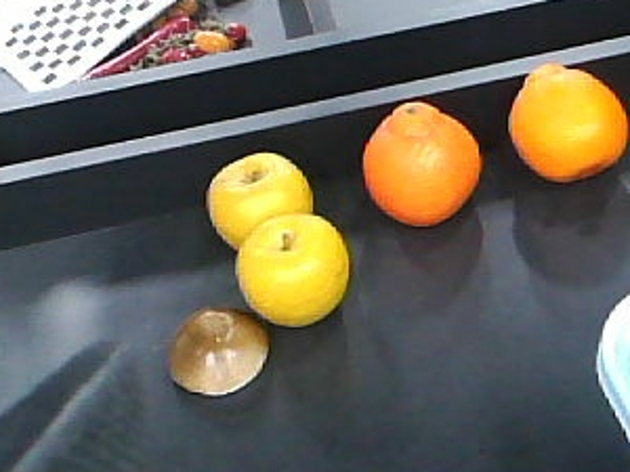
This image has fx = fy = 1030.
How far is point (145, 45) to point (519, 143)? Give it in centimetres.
It comes to 42.4 cm.
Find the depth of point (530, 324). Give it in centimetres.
Looks like 73.0 cm.
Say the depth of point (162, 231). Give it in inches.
The depth is 34.6 in.
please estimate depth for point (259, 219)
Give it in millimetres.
The depth is 789 mm.
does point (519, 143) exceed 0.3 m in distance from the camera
yes
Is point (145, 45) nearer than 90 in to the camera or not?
yes
